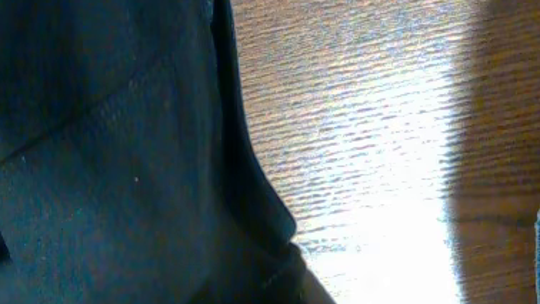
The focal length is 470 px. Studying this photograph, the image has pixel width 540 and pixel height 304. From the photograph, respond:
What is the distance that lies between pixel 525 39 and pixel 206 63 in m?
0.11

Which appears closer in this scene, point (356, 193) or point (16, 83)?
point (16, 83)

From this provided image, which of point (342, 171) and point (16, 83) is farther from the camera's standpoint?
point (342, 171)

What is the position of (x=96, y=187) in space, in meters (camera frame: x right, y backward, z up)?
(-0.060, -0.159, -0.012)

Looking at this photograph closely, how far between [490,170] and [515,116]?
2.2 cm

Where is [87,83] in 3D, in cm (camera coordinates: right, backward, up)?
(-5.9, -14.7, 2.2)

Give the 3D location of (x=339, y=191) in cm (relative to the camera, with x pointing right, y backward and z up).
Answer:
(2.5, -17.1, -1.4)

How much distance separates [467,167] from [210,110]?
3.79 inches

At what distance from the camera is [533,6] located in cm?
15.0

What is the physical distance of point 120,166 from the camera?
157mm

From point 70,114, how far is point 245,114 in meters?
0.06

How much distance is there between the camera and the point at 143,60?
0.473 ft

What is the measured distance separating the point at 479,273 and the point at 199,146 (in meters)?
0.12

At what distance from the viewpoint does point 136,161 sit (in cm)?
15.6

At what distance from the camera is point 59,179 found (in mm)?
158

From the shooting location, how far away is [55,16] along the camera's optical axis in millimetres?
139

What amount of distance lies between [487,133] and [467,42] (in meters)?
0.04

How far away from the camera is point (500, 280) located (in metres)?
0.19

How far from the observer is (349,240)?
0.589 feet

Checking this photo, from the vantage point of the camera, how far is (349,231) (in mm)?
178
